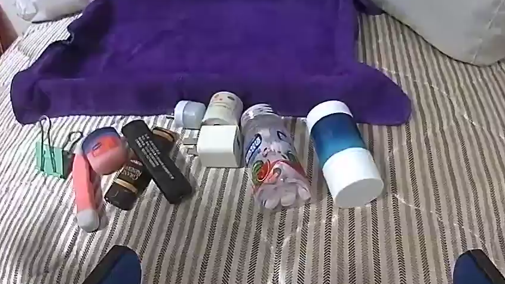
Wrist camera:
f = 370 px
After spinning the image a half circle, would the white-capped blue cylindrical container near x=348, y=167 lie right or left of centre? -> left
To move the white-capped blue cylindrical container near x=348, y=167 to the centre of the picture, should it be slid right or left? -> left
